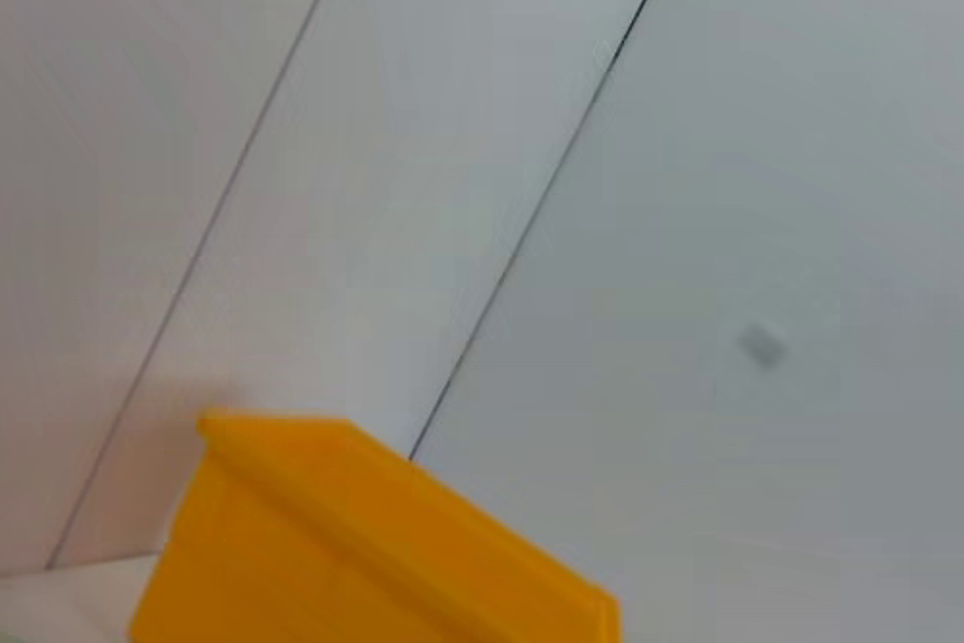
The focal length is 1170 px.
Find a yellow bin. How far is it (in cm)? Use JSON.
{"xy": [317, 557], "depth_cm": 52.0}
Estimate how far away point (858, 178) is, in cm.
83.3
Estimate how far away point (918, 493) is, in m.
0.804
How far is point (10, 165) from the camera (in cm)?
46.6
